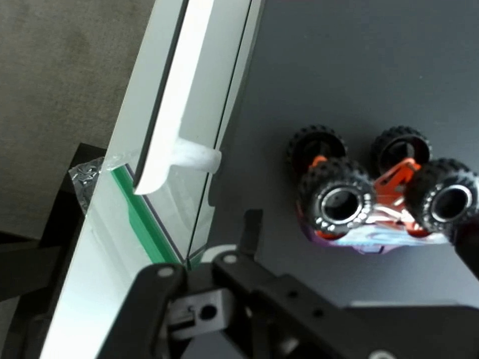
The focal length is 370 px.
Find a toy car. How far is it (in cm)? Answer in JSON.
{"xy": [394, 211], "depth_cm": 14.2}
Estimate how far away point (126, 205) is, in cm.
35.0
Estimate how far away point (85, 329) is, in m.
0.338
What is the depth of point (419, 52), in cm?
18.7
